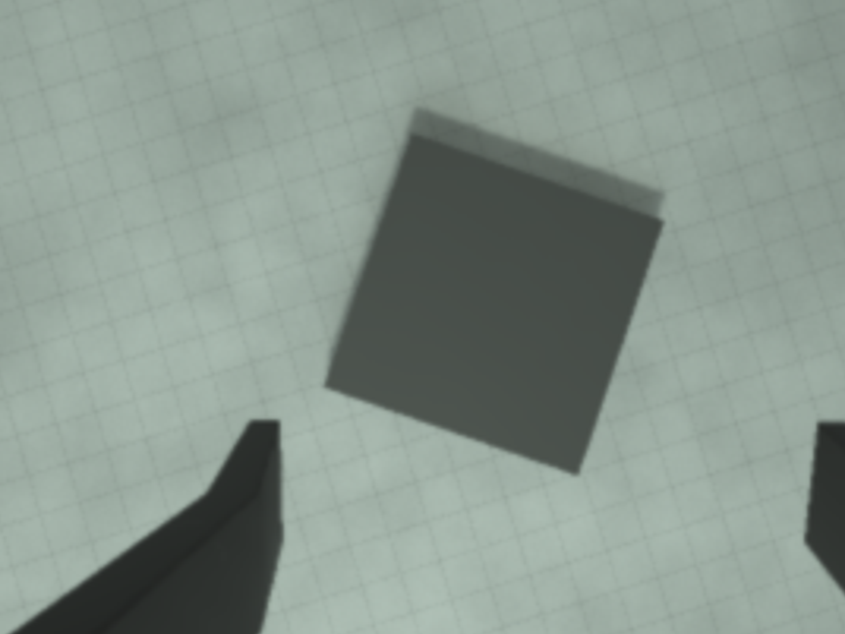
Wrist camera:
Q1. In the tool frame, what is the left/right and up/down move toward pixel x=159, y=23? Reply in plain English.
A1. Jog 9.1 cm to the left and 6.9 cm up.

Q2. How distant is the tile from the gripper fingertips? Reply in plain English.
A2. Close to 10.2 cm.

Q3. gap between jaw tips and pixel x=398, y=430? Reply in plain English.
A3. Close to 11.2 cm.

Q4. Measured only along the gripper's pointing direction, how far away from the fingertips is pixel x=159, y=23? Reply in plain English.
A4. I'd say 12.7 cm.

